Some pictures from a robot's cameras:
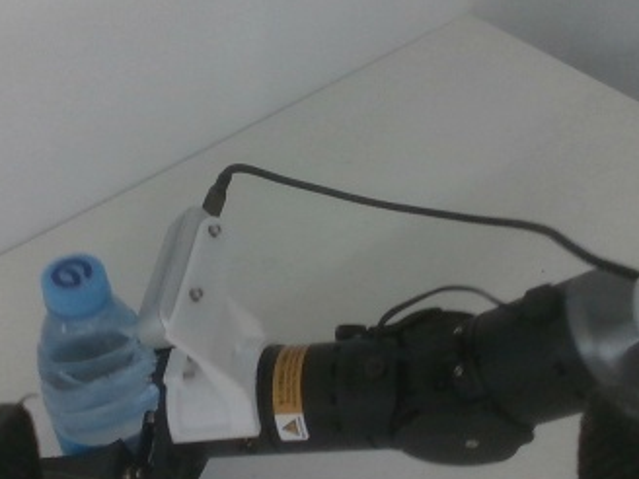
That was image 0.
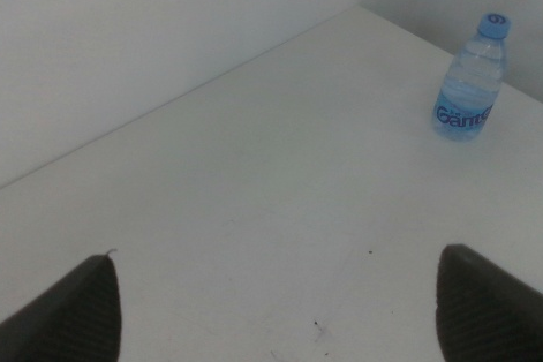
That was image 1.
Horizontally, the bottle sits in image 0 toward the left.
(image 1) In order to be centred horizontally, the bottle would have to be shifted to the left.
